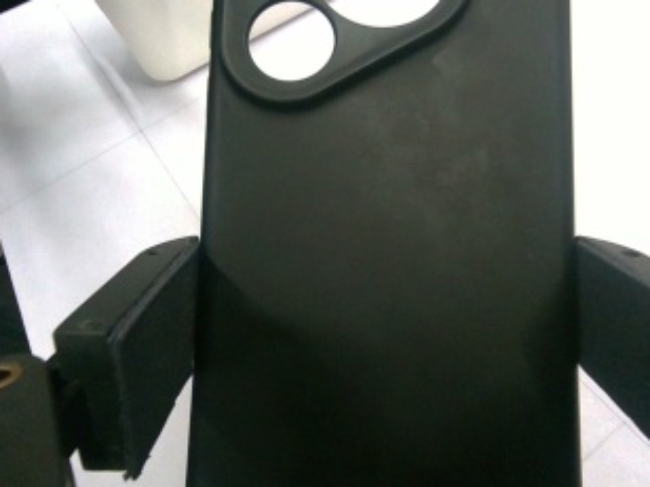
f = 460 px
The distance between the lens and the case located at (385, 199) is 76 mm.
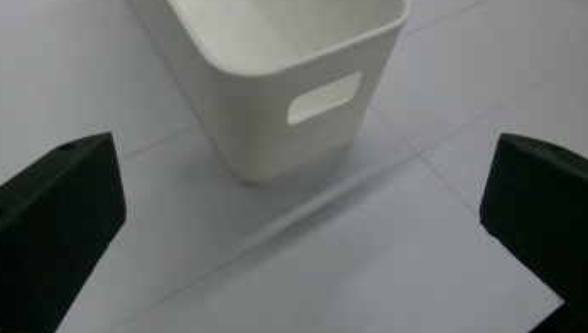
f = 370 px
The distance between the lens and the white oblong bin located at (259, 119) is 161 mm.
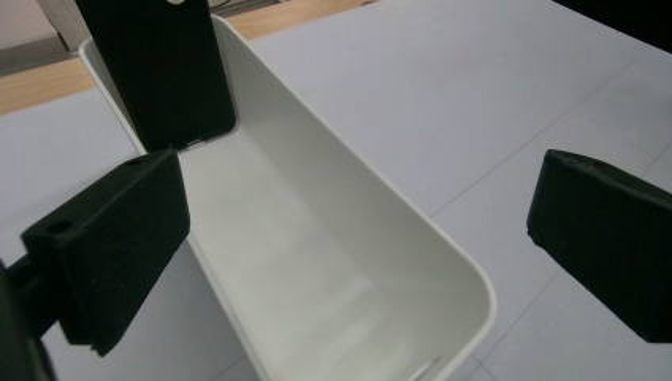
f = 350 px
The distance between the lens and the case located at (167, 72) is 253 mm.
